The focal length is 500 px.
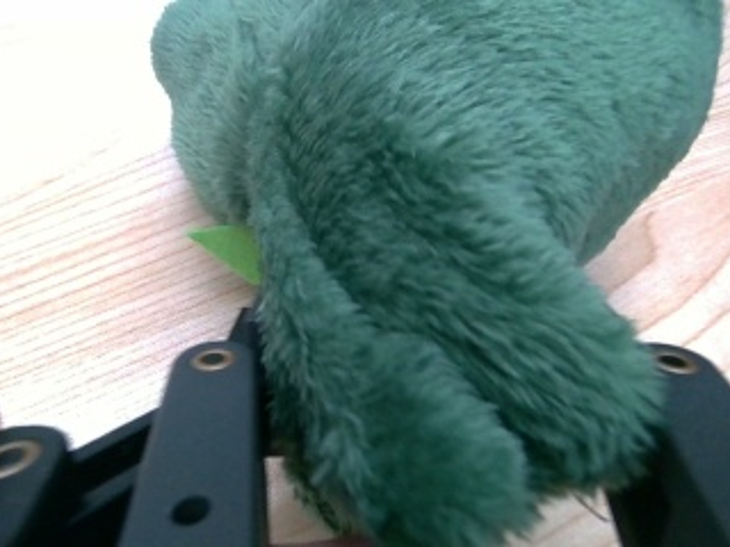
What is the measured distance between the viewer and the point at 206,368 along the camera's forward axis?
0.249 feet

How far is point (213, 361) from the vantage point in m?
0.080

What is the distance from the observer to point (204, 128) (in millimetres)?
95

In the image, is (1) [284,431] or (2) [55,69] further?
(2) [55,69]

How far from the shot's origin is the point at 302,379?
0.230 feet

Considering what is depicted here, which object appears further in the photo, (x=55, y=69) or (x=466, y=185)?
(x=55, y=69)

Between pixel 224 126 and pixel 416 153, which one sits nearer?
pixel 416 153

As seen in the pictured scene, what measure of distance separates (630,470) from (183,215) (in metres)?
0.118

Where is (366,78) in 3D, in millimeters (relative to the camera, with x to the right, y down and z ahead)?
(0, -26, 67)

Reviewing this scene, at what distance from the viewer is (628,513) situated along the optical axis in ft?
0.220

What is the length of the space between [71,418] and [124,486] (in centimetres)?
5.1

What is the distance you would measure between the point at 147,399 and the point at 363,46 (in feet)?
0.289

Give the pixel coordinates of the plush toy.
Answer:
(414, 229)

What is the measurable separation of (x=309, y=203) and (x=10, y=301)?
9.1 cm

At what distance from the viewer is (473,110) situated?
0.212ft

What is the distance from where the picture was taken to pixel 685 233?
155 millimetres

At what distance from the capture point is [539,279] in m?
0.061

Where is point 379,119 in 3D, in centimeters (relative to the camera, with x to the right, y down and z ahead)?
(0.2, -2.1, 6.6)
